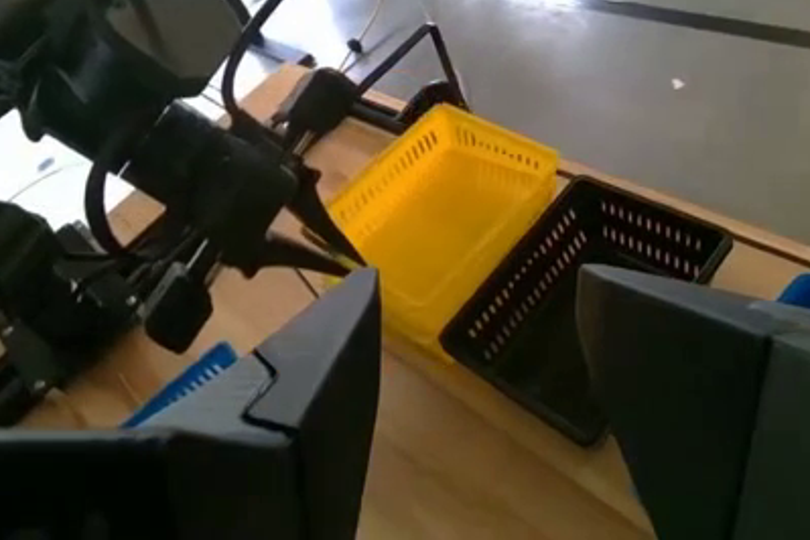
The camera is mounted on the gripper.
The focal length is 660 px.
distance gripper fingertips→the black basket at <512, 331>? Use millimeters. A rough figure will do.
The fingertips are 392mm from the black basket at <512, 331>.
